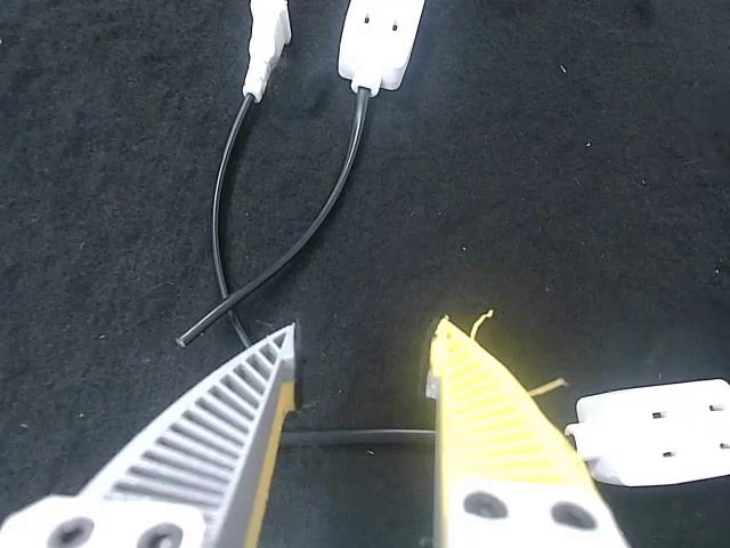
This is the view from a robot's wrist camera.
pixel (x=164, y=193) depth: 209mm
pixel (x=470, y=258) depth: 207mm
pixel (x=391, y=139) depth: 230mm
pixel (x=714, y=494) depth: 176mm
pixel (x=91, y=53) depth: 235mm
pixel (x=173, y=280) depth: 194mm
